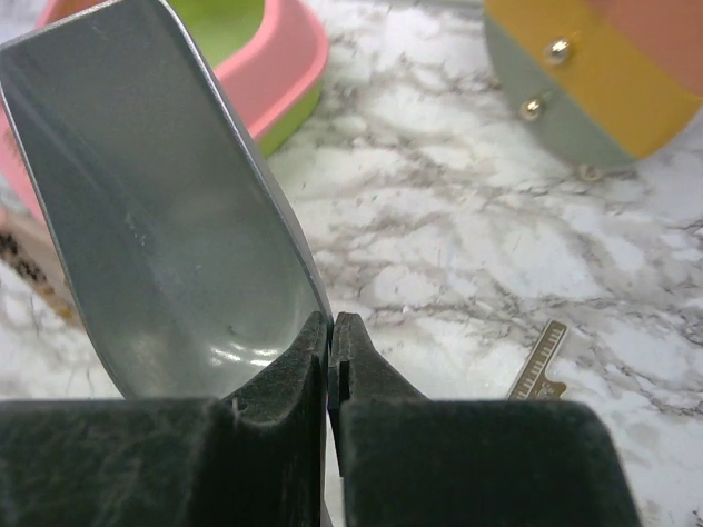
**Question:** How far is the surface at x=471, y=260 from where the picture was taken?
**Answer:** The image puts the surface at x=471, y=260 at a depth of 46.2 centimeters.

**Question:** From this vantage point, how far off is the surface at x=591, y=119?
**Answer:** The distance from the camera to the surface at x=591, y=119 is 38.9 centimeters.

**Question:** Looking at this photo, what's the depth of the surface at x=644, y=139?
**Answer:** From the lens, the surface at x=644, y=139 is about 35.5 centimeters away.

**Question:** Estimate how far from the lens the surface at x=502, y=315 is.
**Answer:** Relative to the camera, the surface at x=502, y=315 sits at a depth of 44.2 centimeters.

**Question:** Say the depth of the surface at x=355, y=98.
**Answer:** In camera coordinates, the surface at x=355, y=98 has a depth of 53.9 centimeters.

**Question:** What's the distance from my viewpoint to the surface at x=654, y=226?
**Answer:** The scene depth at the surface at x=654, y=226 is 45.0 centimeters.

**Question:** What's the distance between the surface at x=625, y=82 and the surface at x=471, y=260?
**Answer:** A string stretched from the surface at x=625, y=82 to the surface at x=471, y=260 would measure 20.6 centimeters.

